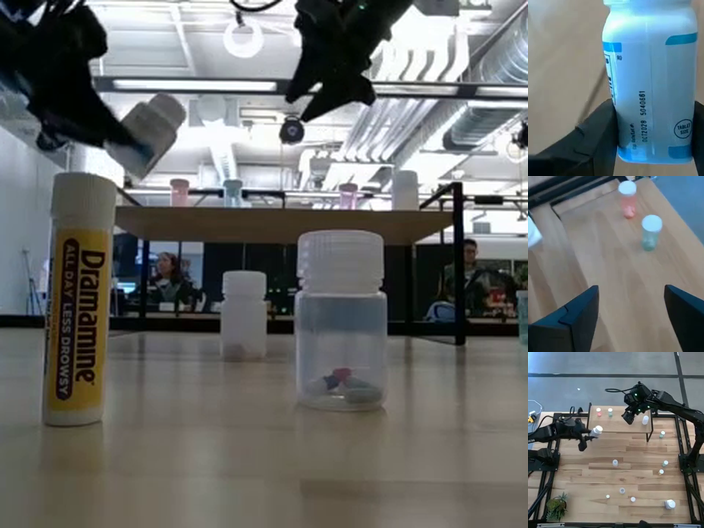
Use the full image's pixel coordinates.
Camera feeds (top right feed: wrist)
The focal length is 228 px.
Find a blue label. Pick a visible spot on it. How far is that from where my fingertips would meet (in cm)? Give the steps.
Where the fingertips would meet: pixel (656, 111), depth ≈ 11.0 cm
Blue label: pixel (651, 63), depth ≈ 8.0 cm
Forward = object depth − fingertip depth = 8.0 − 11.0 = -3.0 cm
Right of the fingertips ≈ -0.4 cm
Down from the fingertips ≈ -2.2 cm
Straight-line distance = √(forward² + right² + down²) = √((-3.0)² + (-0.4)² + (-2.2)²) = 3.7 cm
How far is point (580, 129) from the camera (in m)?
0.07
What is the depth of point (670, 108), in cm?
8.5
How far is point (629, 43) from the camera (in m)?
0.08
